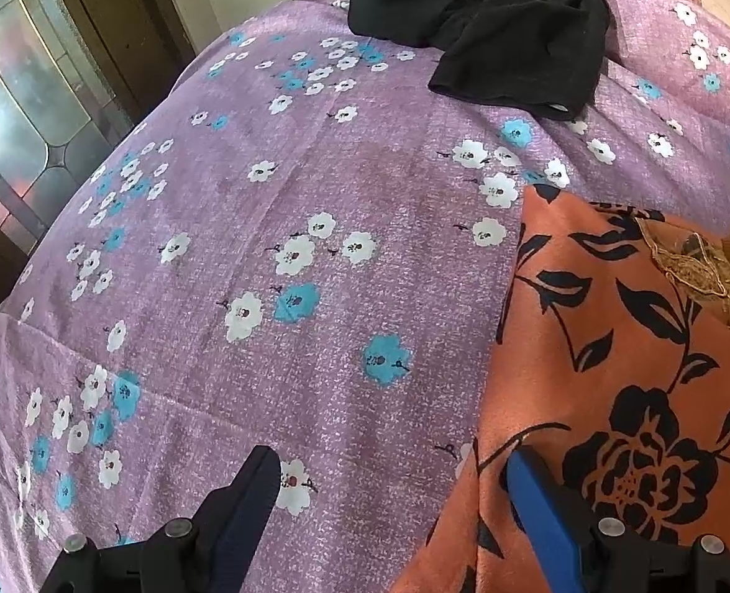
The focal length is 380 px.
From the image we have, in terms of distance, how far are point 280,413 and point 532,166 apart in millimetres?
196

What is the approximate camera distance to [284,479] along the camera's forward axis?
137 mm

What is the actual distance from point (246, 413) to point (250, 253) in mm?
94

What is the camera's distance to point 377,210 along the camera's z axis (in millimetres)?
208

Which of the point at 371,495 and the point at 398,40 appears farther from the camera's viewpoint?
the point at 398,40

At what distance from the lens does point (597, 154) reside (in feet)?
0.697

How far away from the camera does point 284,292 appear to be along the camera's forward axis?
0.189 meters

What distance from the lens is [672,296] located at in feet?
0.403

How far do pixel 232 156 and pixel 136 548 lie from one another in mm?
276

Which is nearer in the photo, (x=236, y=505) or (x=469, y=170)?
(x=236, y=505)

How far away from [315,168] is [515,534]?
231 millimetres

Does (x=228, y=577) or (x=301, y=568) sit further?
(x=301, y=568)

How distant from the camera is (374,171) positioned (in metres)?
0.228

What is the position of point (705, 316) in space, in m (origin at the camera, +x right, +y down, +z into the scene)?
(0.146, 0.002, 0.115)

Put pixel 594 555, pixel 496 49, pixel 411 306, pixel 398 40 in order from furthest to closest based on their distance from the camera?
1. pixel 398 40
2. pixel 496 49
3. pixel 411 306
4. pixel 594 555

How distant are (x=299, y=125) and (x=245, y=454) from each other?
24.1cm

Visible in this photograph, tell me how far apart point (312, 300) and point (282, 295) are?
0.017 meters

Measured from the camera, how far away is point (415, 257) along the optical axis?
0.186 metres

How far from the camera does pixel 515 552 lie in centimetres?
8.5

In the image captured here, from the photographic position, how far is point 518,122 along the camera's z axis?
0.762 feet

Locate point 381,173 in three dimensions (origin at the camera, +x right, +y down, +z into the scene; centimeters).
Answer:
(0.9, -7.6, 22.5)

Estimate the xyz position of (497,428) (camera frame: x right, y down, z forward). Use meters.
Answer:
(0.041, 0.040, 0.106)

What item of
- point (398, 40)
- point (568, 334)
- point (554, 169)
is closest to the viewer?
point (568, 334)
